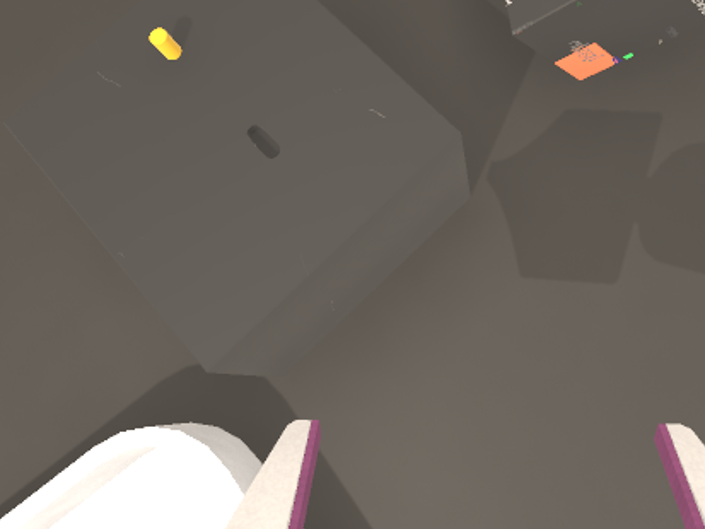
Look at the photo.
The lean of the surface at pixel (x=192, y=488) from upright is 90°.
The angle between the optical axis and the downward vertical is 18°.
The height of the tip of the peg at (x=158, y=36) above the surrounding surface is 9 millimeters.
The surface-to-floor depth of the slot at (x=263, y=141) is 3 millimeters.
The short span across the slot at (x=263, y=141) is 5 millimeters.
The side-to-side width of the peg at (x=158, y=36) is 5 millimeters.
